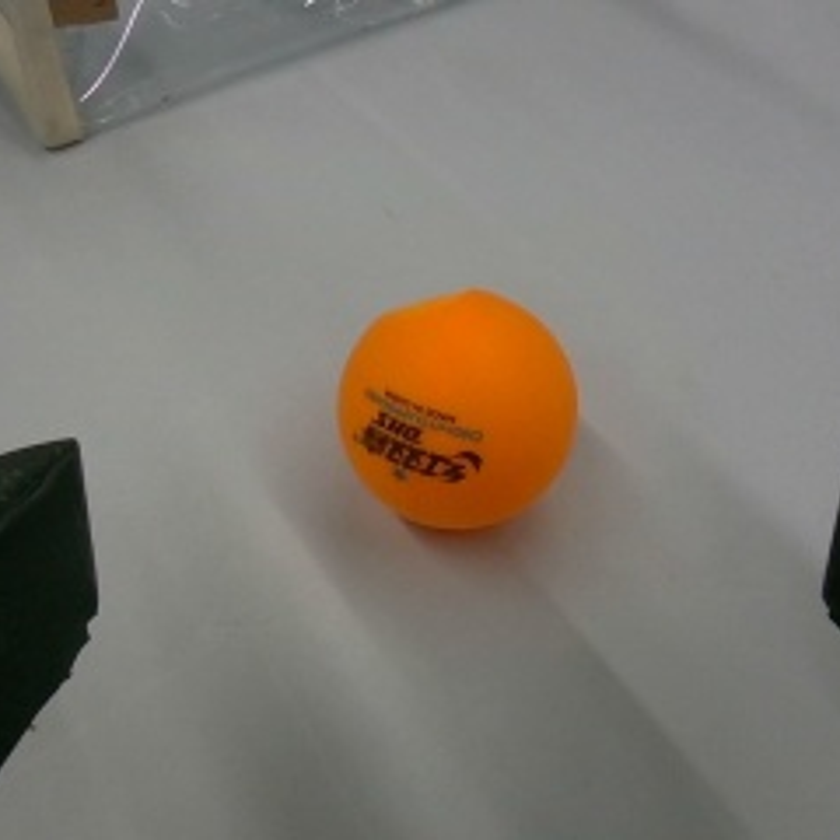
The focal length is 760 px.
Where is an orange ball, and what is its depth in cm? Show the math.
Location: (460, 383)
Edge pixels: (341, 409), (575, 409)
Size in the image = 575 - 341 = 234 px
Real size ≈ 3.6 cm
Distance = focal length × real size / size in the image = 760 × 3.6 / 234 = 11.7 cm
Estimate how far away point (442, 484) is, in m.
0.113
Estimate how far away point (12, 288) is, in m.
0.172
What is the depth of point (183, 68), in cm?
21.8
